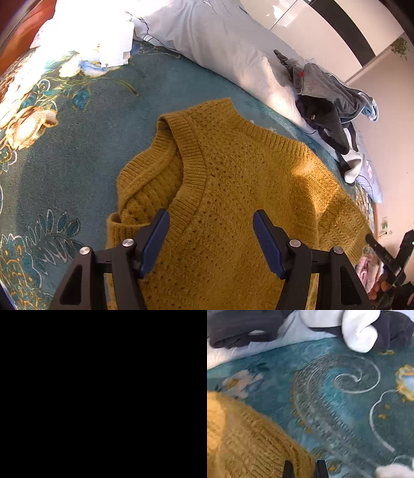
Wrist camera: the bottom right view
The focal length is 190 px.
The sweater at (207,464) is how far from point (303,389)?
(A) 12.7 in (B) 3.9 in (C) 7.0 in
C

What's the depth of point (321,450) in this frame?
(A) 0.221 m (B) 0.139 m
A

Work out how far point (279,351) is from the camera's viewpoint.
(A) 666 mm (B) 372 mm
B

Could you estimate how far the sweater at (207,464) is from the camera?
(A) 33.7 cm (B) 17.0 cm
B

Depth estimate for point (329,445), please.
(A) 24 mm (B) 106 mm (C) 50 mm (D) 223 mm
D

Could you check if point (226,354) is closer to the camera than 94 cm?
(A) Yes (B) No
A

